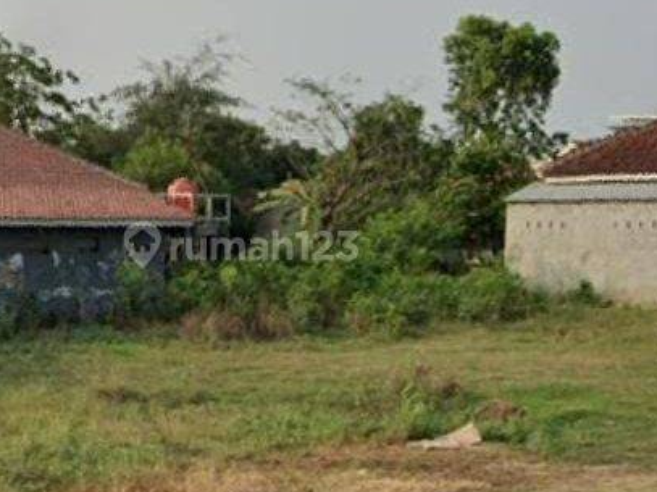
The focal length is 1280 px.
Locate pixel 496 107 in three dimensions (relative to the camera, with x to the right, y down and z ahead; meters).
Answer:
(5.39, -4.47, 41.56)

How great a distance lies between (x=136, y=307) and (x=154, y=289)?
0.52m

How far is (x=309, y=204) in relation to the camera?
35.1m

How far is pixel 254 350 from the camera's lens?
66.9 feet

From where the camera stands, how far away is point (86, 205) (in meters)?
25.4

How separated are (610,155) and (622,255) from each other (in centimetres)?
335

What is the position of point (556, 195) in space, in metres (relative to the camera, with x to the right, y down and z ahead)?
(5.32, -1.17, 30.34)

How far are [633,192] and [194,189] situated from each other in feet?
32.9

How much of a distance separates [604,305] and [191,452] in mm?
19548

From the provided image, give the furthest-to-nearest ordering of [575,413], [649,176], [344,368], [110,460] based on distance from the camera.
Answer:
[649,176] → [344,368] → [575,413] → [110,460]

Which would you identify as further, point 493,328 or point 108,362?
point 493,328

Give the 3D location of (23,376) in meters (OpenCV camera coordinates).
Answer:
(-4.03, 1.73, 16.64)

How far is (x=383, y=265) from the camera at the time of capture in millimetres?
27254

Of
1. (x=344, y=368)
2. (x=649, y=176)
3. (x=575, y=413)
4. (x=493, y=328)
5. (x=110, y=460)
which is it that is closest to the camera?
(x=110, y=460)

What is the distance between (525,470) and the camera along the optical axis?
34.6 feet

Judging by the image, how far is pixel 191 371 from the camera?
1741 centimetres

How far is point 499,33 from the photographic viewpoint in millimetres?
40271

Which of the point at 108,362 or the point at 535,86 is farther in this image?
the point at 535,86

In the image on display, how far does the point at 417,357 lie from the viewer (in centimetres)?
1953

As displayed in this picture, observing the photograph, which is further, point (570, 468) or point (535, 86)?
point (535, 86)

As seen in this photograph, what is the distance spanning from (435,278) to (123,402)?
511 inches

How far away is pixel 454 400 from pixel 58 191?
46.2 feet

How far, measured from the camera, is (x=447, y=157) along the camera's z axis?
3783 cm
